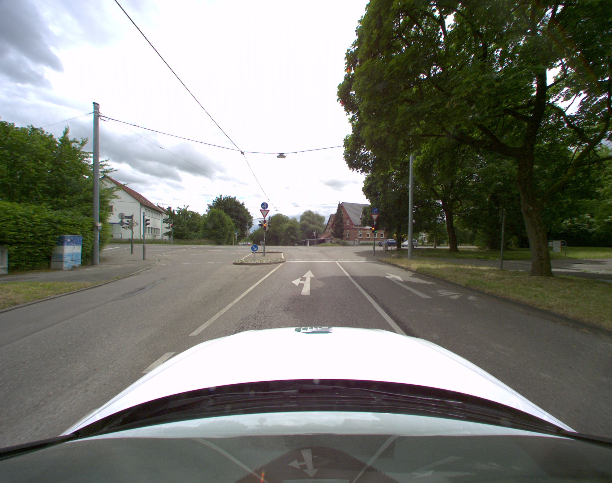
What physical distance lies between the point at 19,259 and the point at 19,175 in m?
4.30

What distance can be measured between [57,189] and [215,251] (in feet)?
45.3

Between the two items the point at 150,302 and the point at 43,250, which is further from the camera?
the point at 43,250

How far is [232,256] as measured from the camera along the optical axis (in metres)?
19.1

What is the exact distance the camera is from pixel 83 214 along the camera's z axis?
526 inches

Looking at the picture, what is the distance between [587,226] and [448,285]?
153 ft

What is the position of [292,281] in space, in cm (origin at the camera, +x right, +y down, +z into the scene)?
(-64, 146, 830)

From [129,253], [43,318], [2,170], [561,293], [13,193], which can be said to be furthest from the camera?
[129,253]

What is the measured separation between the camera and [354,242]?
50.5 meters

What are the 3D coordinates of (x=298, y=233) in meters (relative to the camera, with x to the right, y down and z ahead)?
(-3.55, -2.07, 68.35)

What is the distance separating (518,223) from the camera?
69.6 ft

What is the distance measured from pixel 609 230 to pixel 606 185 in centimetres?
3335

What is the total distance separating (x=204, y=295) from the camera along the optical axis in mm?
6099

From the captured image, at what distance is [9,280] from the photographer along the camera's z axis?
7823mm

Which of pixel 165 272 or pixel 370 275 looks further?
pixel 165 272

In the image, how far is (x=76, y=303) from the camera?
5.56 metres

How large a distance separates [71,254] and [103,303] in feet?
28.6

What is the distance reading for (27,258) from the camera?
9383 mm

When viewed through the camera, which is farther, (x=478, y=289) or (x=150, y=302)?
(x=478, y=289)

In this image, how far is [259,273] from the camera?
1003 centimetres

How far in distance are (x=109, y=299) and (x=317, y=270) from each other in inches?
300

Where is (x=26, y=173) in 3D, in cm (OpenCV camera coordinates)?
(-1303, -304, 1050)

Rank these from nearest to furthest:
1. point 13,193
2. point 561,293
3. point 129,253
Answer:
point 561,293, point 13,193, point 129,253
